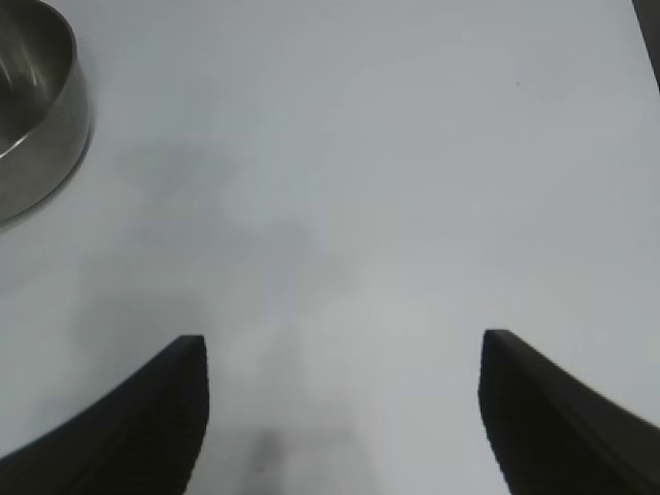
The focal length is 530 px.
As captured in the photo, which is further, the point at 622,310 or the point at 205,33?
the point at 205,33

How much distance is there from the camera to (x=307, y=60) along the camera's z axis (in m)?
0.484

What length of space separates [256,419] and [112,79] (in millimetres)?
328

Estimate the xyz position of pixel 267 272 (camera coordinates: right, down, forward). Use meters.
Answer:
(-0.046, 0.026, 0.370)

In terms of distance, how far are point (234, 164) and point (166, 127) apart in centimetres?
7.2

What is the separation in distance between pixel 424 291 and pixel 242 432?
0.486 ft

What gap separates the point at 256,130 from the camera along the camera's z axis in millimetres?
441

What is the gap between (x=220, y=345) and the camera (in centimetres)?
33.9

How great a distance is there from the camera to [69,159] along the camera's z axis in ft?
1.283

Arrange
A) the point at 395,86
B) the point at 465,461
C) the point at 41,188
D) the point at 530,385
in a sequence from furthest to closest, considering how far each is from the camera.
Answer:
the point at 395,86
the point at 41,188
the point at 465,461
the point at 530,385

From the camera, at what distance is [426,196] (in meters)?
0.406

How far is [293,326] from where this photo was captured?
1.141ft

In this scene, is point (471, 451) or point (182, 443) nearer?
point (182, 443)

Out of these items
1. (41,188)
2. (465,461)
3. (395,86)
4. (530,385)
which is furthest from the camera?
(395,86)

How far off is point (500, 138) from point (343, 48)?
0.168 m

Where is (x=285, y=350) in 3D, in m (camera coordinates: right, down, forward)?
(-0.031, 0.073, 0.339)

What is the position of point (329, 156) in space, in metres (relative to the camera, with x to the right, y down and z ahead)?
(-0.003, -0.065, 0.427)

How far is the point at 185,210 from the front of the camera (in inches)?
15.66

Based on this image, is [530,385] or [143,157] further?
[143,157]

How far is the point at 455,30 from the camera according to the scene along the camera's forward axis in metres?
0.508

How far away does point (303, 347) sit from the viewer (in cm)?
34.0

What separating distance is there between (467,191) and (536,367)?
1.058ft
